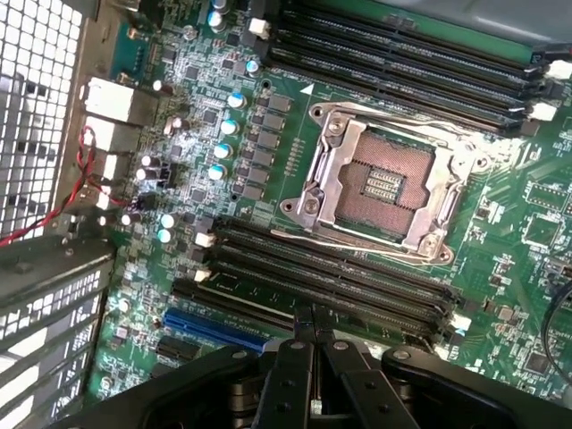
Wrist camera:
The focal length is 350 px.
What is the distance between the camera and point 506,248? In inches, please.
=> Looks like 7.7in.
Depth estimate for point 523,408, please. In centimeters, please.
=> 7.5cm or so.
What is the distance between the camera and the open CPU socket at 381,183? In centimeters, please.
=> Approximately 19.8cm.
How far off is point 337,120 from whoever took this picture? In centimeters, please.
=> 19.0cm or so.
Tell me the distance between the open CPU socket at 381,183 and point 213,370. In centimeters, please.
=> I get 14.1cm.
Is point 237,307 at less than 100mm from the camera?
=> no
